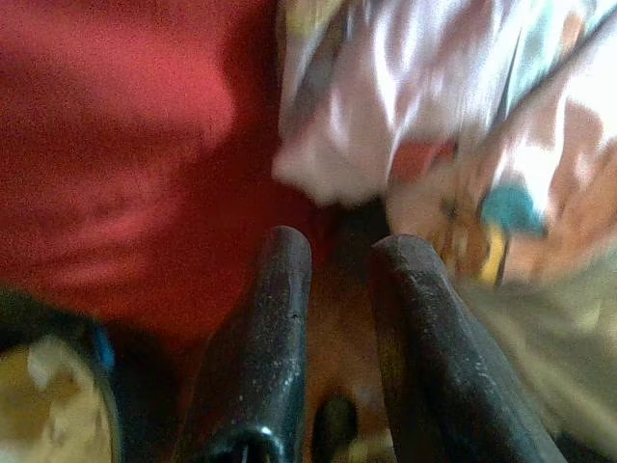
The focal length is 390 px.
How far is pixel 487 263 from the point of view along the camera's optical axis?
0.855 ft

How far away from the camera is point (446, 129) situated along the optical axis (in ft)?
0.874

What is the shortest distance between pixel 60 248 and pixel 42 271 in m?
0.033

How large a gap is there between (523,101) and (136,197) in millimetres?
278

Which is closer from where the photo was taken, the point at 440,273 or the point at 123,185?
the point at 440,273

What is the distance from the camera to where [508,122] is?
0.272 meters

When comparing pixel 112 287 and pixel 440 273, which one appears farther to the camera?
pixel 112 287

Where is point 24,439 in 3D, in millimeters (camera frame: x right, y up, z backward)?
(-356, -262, -489)

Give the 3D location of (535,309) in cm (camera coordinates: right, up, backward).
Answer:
(19.1, -6.5, -32.1)

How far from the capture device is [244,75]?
247 mm

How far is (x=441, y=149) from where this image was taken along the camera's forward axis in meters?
0.278

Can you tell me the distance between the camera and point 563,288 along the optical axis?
30.1cm

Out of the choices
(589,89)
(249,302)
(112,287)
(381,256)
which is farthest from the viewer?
(112,287)

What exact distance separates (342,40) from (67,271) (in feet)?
0.846

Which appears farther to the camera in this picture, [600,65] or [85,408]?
[85,408]

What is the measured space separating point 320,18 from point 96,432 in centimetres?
54.9

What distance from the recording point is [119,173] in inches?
8.88

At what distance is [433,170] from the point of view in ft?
0.959

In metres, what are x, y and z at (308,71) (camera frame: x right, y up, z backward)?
(0.000, 0.108, -0.261)

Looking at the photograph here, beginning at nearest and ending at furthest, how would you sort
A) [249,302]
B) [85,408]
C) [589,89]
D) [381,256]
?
[249,302] < [381,256] < [589,89] < [85,408]

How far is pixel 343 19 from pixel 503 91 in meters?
0.121

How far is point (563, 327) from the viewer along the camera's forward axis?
31.4 centimetres

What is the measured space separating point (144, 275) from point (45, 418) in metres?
0.301
